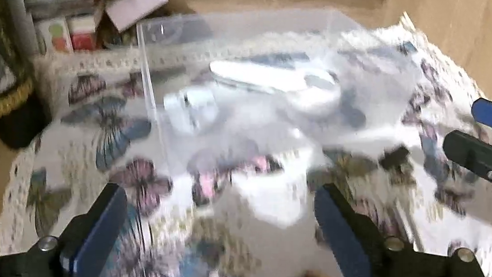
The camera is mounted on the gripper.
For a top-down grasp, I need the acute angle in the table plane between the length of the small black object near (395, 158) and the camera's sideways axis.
20°

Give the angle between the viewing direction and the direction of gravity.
43°

